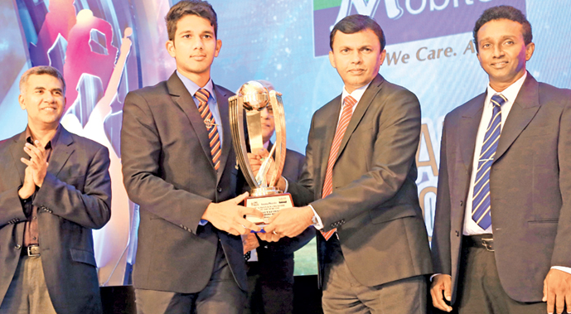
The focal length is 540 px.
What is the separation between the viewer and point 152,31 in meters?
4.78

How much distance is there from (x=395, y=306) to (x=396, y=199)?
45 centimetres

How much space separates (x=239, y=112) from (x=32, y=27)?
351cm

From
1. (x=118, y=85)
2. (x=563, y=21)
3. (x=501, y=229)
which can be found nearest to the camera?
(x=501, y=229)

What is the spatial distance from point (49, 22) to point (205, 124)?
3.26 meters

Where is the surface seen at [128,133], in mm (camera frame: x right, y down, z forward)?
(-682, -101, 2337)

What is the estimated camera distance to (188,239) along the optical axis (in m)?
2.29

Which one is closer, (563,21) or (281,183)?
(281,183)

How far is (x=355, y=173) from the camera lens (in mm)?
2394

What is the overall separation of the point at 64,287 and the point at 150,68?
8.14ft

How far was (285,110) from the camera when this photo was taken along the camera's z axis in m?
4.28

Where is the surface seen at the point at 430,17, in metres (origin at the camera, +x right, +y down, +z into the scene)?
(1.08, -1.03, 4.02)

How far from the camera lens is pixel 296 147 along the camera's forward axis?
13.8 feet

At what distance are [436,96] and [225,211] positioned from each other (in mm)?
2343

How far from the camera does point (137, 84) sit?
4802mm

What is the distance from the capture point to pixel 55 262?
276cm

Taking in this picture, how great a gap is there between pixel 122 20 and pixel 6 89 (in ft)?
4.15

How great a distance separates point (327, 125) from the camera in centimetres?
262

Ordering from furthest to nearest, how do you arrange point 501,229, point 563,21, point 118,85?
point 118,85
point 563,21
point 501,229

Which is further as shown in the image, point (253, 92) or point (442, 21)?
point (442, 21)

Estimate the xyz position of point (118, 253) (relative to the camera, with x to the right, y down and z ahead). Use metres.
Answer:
(-1.43, 0.83, 4.61)

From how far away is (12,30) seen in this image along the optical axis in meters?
4.93

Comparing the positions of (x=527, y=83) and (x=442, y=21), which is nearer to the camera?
(x=527, y=83)
